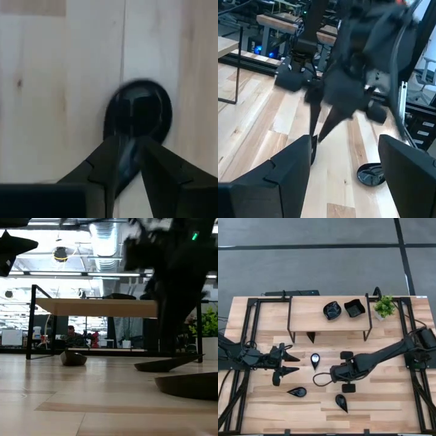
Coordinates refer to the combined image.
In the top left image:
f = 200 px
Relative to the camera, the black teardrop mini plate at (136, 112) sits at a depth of 14.6 cm.
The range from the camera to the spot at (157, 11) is 14.9 cm.
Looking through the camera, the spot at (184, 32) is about 15.2 cm away.
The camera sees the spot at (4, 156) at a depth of 14.8 cm.
